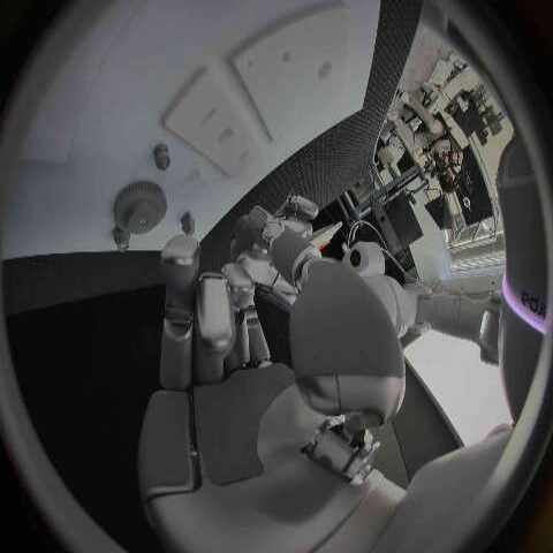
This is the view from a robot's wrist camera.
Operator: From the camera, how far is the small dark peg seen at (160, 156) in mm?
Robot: Along the camera's viewing axis, the small dark peg seen at (160, 156) is 98 mm out.
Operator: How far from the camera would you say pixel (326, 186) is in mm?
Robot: The camera sees pixel (326, 186) at a depth of 411 mm.
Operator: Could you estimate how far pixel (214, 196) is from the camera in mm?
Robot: The image puts pixel (214, 196) at a depth of 210 mm.
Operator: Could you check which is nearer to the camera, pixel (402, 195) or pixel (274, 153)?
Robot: Weighing pixel (402, 195) against pixel (274, 153) for camera distance, the nearer is pixel (274, 153).
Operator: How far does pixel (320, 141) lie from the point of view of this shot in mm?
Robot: In camera coordinates, pixel (320, 141) has a depth of 218 mm.
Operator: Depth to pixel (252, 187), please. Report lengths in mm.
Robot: Along the camera's viewing axis, pixel (252, 187) is 245 mm out.
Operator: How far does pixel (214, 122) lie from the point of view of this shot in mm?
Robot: The distance from the camera to pixel (214, 122) is 108 mm.
